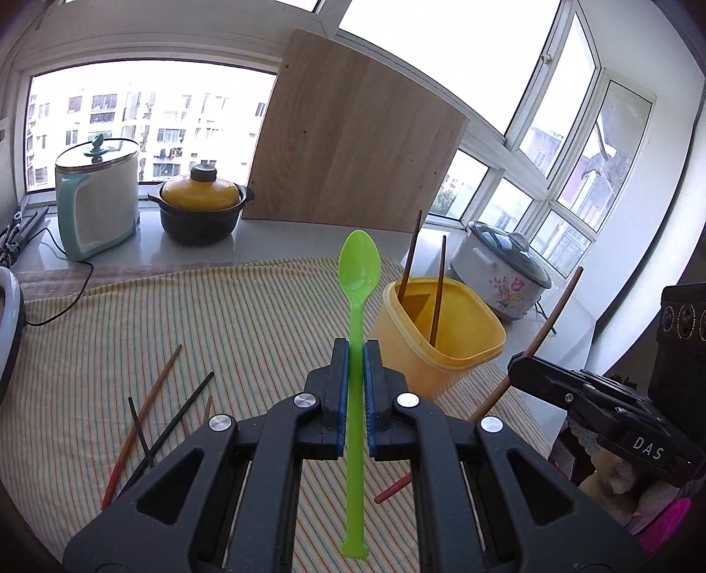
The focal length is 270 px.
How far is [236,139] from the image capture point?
509 mm

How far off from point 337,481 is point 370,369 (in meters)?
0.209

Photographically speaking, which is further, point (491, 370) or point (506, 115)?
point (506, 115)

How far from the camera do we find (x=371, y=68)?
0.445 meters

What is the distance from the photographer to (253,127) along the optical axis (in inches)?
20.06

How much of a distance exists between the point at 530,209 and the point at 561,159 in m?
0.412

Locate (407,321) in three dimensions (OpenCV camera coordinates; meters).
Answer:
(0.047, 0.037, 0.232)

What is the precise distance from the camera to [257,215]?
0.547m

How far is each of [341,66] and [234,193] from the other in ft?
1.076

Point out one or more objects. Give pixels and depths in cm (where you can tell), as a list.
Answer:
- green plastic spoon (358, 273): 15.1 cm
- striped cloth (221, 318): 32.3 cm
- teal cooker (95, 203)
- yellow tub (441, 335)
- floral rice cooker (503, 278): 53.7 cm
- leaning wooden board (353, 132): 53.1 cm

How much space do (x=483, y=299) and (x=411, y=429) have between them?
0.585 m

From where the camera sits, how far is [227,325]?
31.8 cm

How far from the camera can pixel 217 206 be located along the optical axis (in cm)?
39.1

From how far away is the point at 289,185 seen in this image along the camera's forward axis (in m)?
0.543

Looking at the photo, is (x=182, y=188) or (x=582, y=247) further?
(x=582, y=247)

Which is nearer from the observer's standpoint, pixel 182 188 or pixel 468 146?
pixel 182 188

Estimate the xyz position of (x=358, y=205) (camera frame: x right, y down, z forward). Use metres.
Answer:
(0.011, -0.186, 0.666)

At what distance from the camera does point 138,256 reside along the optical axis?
0.334 meters
